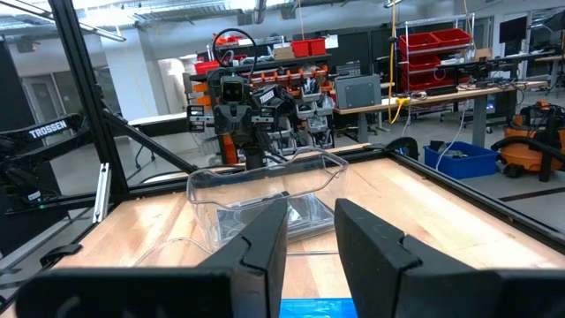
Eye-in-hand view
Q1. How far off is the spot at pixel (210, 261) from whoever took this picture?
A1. Its depth is about 0.2 feet.

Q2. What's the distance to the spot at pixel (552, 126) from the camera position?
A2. It's 6.7 feet away.

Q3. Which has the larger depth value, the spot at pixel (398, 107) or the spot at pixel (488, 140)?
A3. I think the spot at pixel (488, 140).

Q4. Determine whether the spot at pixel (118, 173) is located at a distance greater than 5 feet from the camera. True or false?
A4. false

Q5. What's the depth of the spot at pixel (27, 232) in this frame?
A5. About 7.8 feet.

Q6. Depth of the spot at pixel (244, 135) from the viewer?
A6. Somewhere near 2.0 feet.

